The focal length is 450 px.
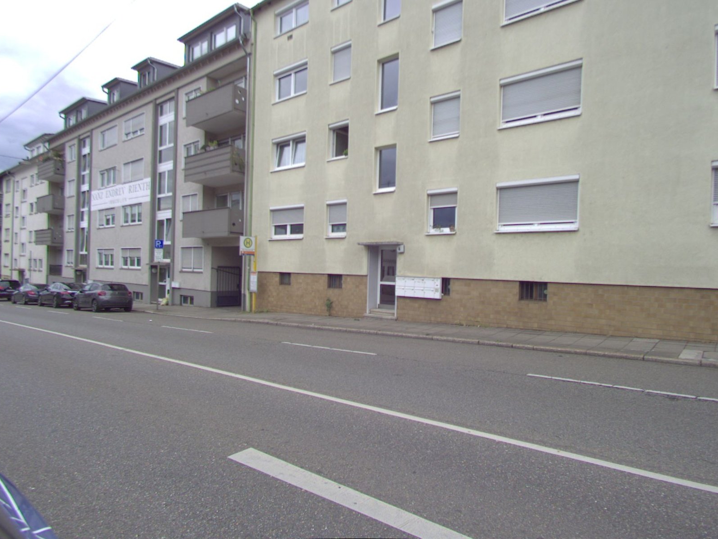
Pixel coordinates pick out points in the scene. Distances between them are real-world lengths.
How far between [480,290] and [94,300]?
18.4m

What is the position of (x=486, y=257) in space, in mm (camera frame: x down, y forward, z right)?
(-332, 13014, 3718)

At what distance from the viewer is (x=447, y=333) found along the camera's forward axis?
12586 mm

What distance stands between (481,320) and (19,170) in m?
50.5

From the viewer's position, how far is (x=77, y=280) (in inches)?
1382

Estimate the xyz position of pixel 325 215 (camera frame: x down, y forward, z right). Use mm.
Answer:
(-2030, 17352, -1301)

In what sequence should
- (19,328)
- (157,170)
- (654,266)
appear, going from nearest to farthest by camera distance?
(654,266), (19,328), (157,170)

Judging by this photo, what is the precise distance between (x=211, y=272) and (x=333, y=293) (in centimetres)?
867

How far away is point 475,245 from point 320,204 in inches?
267

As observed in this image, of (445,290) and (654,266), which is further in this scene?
(445,290)

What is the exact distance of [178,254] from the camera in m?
24.7

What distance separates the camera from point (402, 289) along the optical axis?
48.6 ft

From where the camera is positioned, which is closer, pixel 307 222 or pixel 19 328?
pixel 19 328

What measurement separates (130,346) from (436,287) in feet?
28.2

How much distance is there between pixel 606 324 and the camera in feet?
36.2

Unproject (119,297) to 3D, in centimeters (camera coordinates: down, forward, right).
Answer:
(134, 2210, -1178)

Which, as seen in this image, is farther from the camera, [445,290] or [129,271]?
[129,271]

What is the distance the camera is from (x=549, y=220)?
1202 centimetres

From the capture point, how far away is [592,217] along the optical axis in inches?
441

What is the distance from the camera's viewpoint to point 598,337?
1076 centimetres

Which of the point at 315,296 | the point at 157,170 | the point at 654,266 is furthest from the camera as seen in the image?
the point at 157,170

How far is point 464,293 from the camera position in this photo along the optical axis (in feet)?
44.3

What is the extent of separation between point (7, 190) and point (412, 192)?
5422cm
